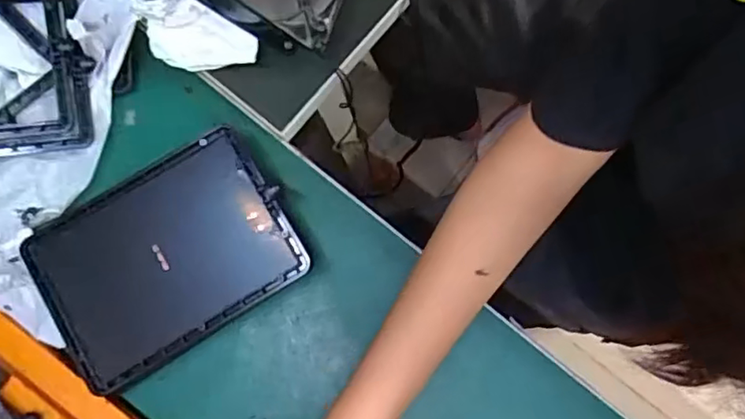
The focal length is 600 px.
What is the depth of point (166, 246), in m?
0.403
